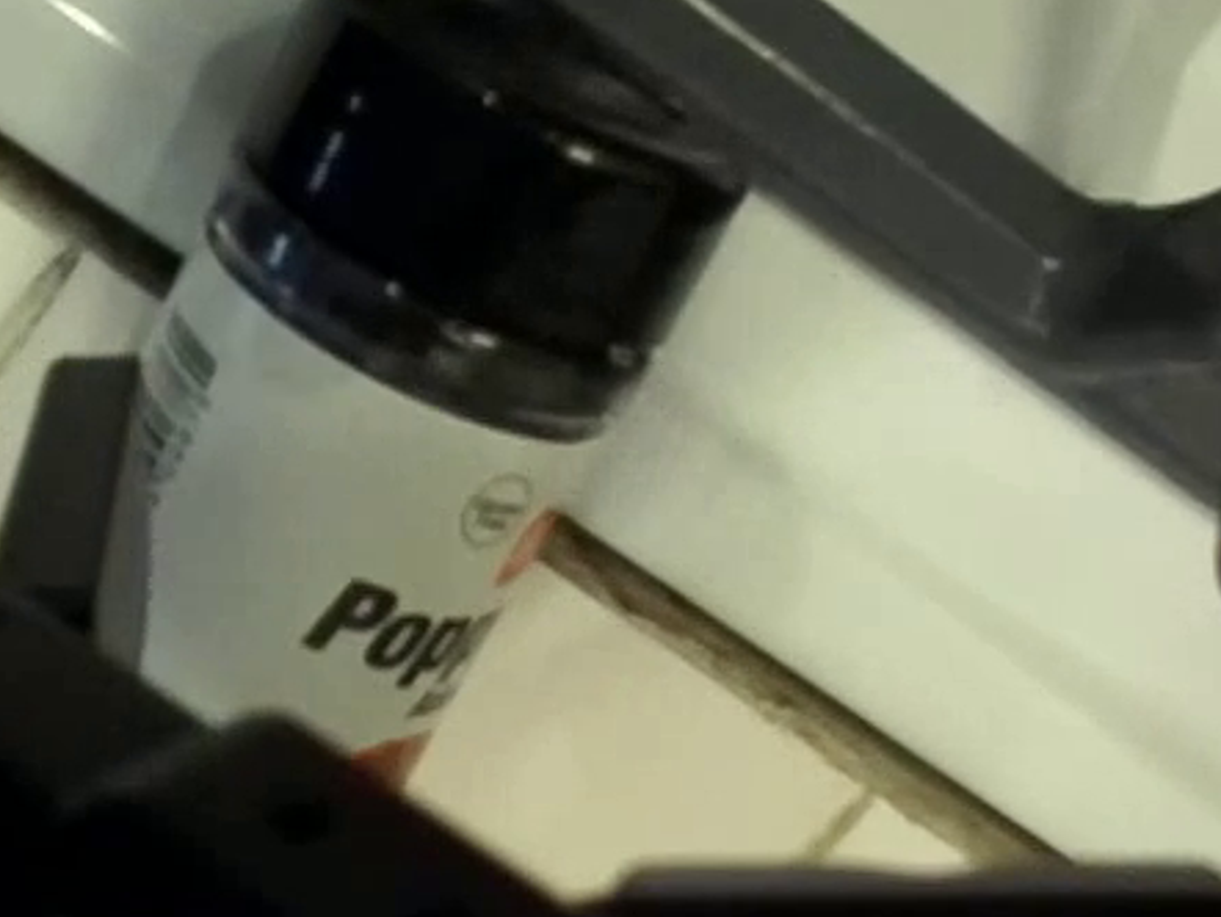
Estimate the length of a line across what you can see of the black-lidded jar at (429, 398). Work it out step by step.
Real size ≈ 4.0 cm
Edges: (193, 276), (580, 477)
Size in the image = √((580 − 193)² + (477 − 276)²) = 436 px
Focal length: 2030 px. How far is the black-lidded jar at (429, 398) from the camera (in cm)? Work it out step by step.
Depth = focal length × real size / size in the image = 2030 × 4.0 / 436 = 18.6 cm
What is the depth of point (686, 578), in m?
0.23
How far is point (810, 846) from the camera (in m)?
0.23
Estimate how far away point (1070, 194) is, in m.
0.22
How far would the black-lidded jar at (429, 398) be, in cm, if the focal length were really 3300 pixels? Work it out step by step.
Depth = focal length × real size / size in the image = 3300 × 4.0 / 436 = 30.3 cm
